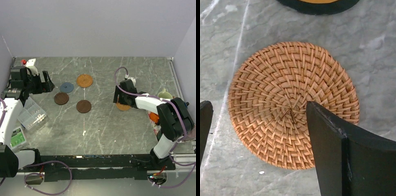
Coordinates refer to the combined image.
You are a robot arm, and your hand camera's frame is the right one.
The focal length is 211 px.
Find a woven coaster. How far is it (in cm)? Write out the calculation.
Pixel: (293, 102)
Opposite edges: (246, 146), (334, 59)
Size in pixels = √((334 - 246)² + (146 - 59)²) = 124 px
True size ≈ 9.6 cm
Depth = focal length · true size / size in pixels = 211 · 9.6 / 124 = 16.3 cm
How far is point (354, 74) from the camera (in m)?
0.150
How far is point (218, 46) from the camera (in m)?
0.164
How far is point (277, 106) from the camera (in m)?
0.159
